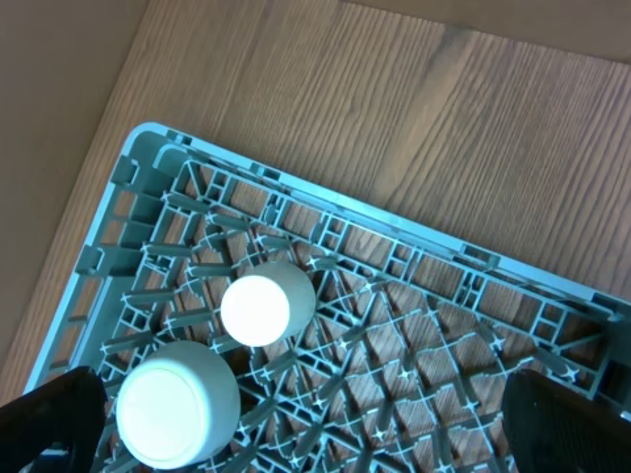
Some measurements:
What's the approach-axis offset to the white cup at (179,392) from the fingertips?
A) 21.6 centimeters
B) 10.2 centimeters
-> A
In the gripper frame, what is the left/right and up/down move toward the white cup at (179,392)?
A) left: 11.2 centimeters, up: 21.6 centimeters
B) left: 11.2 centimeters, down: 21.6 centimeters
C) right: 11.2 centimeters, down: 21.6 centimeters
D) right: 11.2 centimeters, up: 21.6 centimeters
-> B
